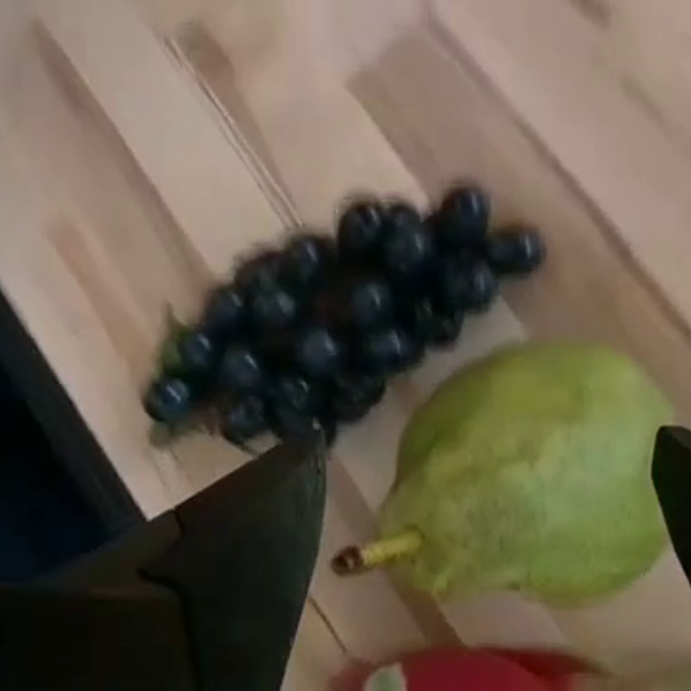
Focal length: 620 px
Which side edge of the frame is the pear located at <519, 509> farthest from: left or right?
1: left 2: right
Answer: 1
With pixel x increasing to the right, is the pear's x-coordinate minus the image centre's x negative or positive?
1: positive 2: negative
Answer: 1
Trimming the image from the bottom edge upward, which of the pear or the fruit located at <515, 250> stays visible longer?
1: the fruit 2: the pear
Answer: 1
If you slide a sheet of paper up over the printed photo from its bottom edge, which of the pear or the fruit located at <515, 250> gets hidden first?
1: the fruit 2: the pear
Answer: 2
